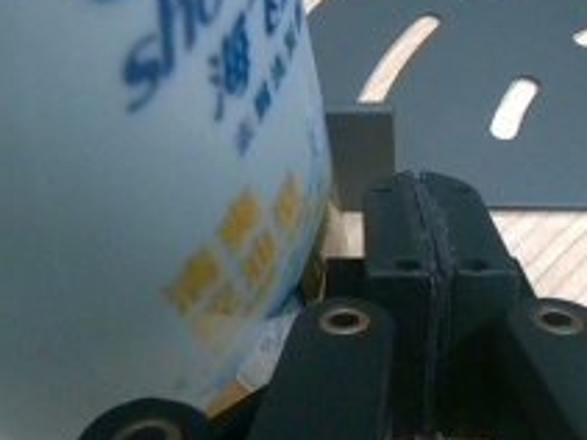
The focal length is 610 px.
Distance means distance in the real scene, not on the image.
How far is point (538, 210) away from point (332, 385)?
0.358 feet

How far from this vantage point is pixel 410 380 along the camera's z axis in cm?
8.2

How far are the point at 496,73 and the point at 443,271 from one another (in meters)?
0.117

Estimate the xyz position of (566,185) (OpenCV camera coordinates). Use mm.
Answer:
(72, -9, 153)

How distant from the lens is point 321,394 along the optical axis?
0.062 m

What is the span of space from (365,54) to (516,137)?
0.185 feet

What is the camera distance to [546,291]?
0.141 m

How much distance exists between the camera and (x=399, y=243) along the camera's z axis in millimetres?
86

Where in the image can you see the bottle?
(48,151)

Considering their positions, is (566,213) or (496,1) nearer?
(566,213)

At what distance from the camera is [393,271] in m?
0.079

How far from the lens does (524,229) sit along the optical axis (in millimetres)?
150

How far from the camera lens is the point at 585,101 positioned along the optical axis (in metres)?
0.166

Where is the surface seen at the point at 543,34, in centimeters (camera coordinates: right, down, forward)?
(7.9, -5.9, 18.2)

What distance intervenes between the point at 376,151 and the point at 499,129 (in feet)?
0.155

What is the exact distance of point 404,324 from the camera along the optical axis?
80 mm

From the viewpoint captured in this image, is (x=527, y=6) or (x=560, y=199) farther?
(x=527, y=6)

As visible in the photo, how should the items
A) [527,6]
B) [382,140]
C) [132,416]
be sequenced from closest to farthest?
[132,416] → [382,140] → [527,6]
